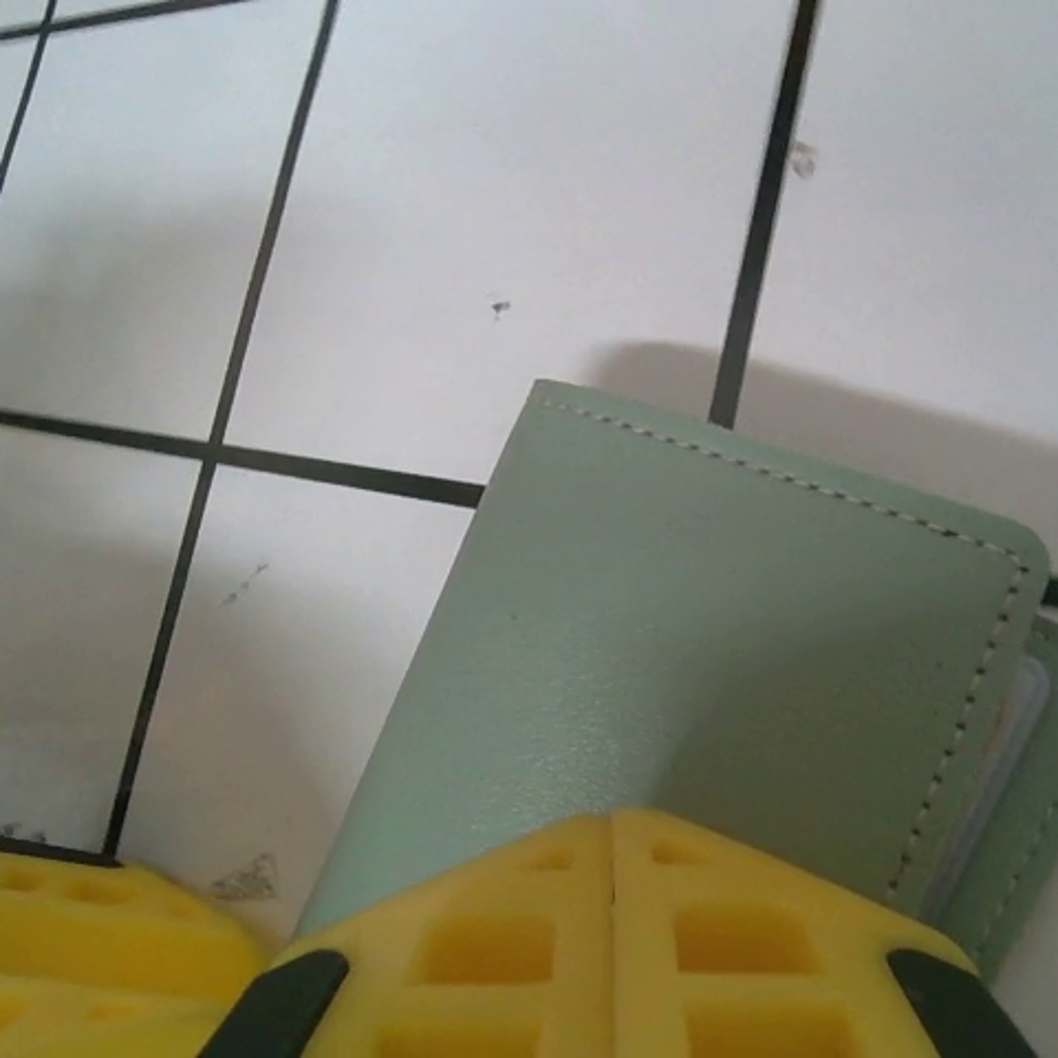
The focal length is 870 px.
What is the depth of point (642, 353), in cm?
13.1
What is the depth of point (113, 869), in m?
0.144
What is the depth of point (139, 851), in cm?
15.7
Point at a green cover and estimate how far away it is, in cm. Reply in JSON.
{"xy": [699, 622], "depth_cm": 9.7}
